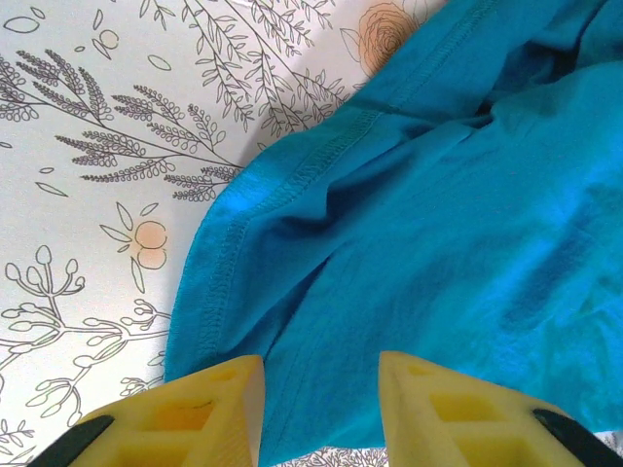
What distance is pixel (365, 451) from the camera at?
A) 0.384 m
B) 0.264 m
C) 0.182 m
C

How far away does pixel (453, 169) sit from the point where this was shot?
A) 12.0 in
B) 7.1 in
B

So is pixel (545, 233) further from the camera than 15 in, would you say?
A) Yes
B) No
B

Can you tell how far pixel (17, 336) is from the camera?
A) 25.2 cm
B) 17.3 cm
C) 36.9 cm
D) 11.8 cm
D

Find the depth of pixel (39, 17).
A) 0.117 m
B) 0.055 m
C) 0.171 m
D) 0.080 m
A

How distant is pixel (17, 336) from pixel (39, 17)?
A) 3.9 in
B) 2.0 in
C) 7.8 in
A

